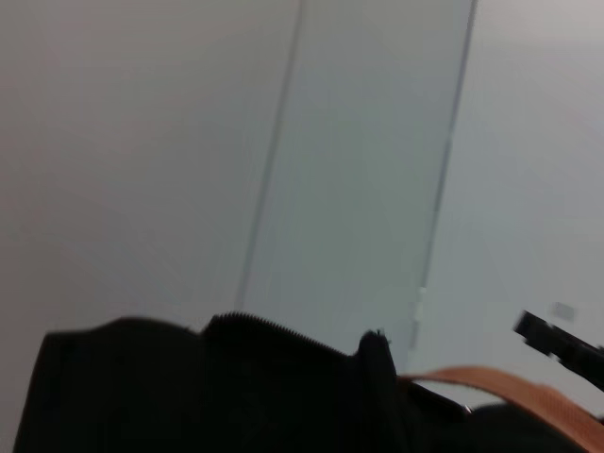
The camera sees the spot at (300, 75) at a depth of 24.4 inches.
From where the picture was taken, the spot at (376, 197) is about 30.4 inches away.
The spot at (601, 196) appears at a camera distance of 31.7 inches.
